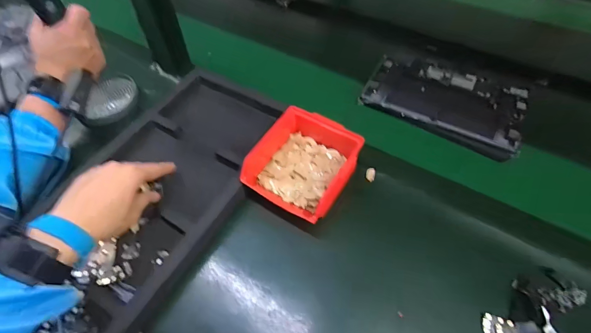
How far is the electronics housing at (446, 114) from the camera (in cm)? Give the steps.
Opposite edges: (370, 76), (521, 141)
Physical size ≈ 28.7 cm
Size in the image = √((521 - 370)² + (141 - 76)²) = 164 px
Focal length ≈ 330 px
Depth = focal length · physical size / size in the image = 330 · 28.7 / 164 = 57.8 cm
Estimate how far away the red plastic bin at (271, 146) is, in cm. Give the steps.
Opposite edges: (328, 118), (274, 205)
Physical size ≈ 14.3 cm
Size in the image = √((328 - 274)² + (205 - 118)²) = 102 px
Depth = focal length · physical size / size in the image = 330 · 14.3 / 102 = 46.3 cm
